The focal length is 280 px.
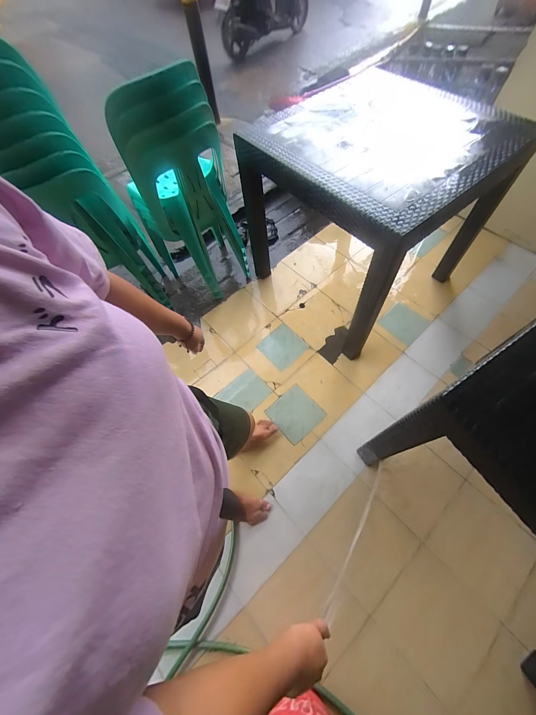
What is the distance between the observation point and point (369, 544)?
3.550 ft

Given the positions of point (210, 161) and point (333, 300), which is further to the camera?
point (333, 300)

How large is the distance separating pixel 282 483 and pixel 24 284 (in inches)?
48.91

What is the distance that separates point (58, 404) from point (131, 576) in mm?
105

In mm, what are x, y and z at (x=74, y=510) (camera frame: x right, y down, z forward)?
(-102, 80, 157)

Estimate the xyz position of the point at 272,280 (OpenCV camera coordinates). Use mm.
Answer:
(37, -487, 1705)

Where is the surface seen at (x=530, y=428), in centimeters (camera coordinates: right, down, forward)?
(45.9, 12.2, 47.1)

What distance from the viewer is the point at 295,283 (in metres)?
1.699

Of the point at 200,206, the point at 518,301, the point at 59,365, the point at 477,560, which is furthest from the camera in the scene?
the point at 518,301

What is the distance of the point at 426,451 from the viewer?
123.2 centimetres

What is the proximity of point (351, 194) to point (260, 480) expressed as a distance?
112.8cm

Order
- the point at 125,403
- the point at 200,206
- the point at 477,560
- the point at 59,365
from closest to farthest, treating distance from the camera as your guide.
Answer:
the point at 59,365
the point at 125,403
the point at 477,560
the point at 200,206

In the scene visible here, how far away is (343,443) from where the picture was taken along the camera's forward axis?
119.7 cm

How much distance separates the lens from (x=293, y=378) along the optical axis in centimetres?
140.5

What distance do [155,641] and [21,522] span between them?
105 mm

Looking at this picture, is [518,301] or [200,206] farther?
[518,301]

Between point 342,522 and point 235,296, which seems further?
point 235,296

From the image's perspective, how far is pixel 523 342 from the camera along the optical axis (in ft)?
1.826

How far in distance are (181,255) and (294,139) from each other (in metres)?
1.360

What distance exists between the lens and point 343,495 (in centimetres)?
114.7

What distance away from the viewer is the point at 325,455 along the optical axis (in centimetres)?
119.4

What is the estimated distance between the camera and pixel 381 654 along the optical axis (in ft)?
3.138

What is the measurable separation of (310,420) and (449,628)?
0.814 m
